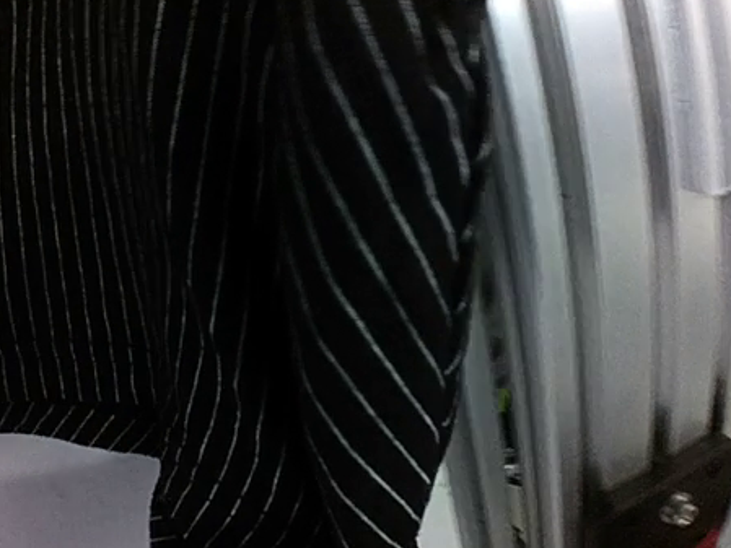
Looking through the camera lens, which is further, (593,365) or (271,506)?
(593,365)

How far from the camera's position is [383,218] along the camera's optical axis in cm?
6.0

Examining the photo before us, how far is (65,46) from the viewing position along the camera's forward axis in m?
0.099

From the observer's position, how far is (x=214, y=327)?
0.086 metres

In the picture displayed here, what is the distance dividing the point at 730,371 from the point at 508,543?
102 millimetres

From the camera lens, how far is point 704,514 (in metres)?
0.180

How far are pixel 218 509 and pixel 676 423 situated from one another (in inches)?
6.13

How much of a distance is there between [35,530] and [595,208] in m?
0.187

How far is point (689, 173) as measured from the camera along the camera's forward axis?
139 millimetres

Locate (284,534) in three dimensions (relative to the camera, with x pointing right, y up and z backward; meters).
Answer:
(-0.014, -0.046, -0.091)

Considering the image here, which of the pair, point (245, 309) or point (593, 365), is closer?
point (245, 309)

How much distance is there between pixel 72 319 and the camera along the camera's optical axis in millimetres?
123

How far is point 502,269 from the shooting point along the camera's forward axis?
142 millimetres

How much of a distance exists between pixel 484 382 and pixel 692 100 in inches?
3.94

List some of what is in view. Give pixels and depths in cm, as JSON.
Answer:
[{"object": "cloth", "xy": [105, 126], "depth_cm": 10.4}]

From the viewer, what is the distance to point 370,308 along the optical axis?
0.208 feet

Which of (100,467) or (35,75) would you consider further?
(100,467)

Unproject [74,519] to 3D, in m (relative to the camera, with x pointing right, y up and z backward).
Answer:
(-0.086, -0.073, -0.138)
